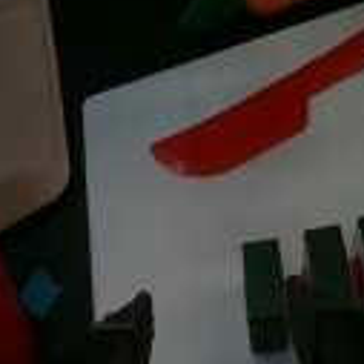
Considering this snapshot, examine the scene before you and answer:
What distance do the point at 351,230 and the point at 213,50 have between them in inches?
5.75

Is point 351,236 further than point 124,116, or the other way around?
point 124,116

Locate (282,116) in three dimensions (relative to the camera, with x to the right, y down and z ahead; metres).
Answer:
(0.066, -0.032, 0.293)

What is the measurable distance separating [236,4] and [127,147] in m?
0.112

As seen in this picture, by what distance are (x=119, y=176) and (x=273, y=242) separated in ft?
0.386

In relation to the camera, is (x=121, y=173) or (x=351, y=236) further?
(x=121, y=173)

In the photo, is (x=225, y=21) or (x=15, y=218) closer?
(x=15, y=218)

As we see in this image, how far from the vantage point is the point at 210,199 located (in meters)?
0.276

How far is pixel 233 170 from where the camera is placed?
28.2cm

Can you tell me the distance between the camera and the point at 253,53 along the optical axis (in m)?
0.323

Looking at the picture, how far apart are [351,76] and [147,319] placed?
0.223 meters

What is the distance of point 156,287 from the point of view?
0.842 feet

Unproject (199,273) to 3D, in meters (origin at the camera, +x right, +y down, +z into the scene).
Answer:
(0.010, 0.040, 0.255)

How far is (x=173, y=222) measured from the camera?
274mm

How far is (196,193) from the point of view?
0.280 meters

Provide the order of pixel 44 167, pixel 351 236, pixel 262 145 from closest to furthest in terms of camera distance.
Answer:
pixel 351 236 < pixel 262 145 < pixel 44 167

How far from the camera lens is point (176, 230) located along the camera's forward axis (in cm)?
27.1

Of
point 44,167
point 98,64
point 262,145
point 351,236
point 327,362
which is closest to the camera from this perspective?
point 327,362

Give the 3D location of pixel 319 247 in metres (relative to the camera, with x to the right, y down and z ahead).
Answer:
(0.067, 0.024, 0.210)

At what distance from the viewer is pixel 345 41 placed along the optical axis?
1.018 feet

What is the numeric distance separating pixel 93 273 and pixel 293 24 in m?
0.196

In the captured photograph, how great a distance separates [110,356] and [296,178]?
0.195 metres

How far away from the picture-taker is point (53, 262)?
0.282 metres
